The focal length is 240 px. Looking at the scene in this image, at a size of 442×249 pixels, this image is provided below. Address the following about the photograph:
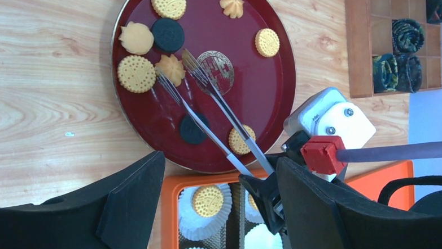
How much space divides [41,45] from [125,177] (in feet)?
0.871

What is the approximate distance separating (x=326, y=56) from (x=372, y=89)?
0.117m

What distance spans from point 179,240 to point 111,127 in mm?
182

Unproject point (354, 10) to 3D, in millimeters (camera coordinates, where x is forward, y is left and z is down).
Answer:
(526, -288, -247)

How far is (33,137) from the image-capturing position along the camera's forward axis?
271 millimetres

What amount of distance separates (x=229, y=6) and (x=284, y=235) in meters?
0.395

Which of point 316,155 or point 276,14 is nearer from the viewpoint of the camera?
point 316,155

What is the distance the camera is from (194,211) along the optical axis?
14.07 inches

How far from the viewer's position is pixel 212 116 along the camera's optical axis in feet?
1.236

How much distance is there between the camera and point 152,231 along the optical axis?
1.080ft

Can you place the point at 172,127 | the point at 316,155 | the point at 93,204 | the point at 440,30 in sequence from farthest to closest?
the point at 440,30, the point at 172,127, the point at 316,155, the point at 93,204

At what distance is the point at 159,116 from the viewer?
1.105ft

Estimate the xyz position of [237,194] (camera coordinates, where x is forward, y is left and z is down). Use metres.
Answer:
(0.363, -0.025, 0.106)

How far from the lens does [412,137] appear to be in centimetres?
73.8

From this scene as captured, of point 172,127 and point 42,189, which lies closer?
point 42,189

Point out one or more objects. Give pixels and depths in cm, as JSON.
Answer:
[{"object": "dark red round plate", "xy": [259, 98], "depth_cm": 42.2}, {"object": "small round cookies", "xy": [136, 74], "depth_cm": 31.2}]

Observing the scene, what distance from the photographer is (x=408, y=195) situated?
2.219 feet

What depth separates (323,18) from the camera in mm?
508
